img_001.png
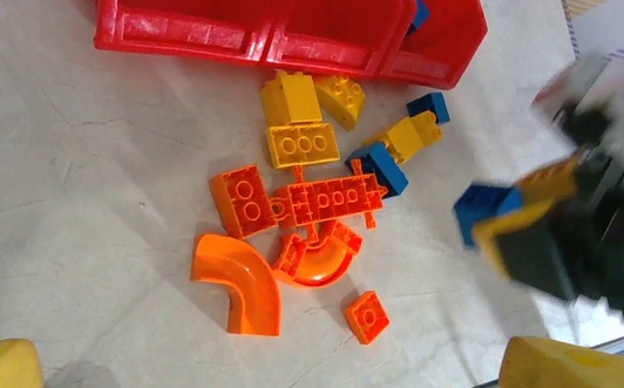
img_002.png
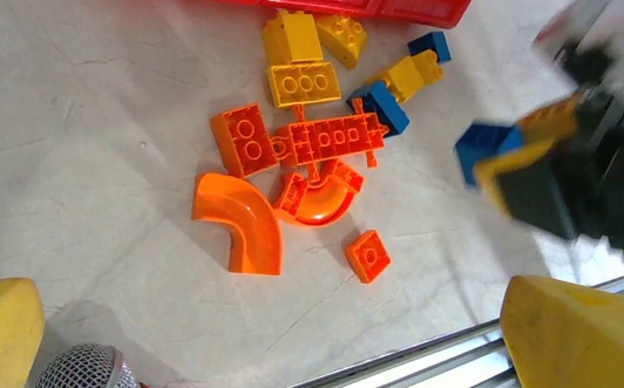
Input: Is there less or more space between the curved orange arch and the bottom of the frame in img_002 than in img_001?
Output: More.
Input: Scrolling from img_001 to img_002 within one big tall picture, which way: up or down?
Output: Down.
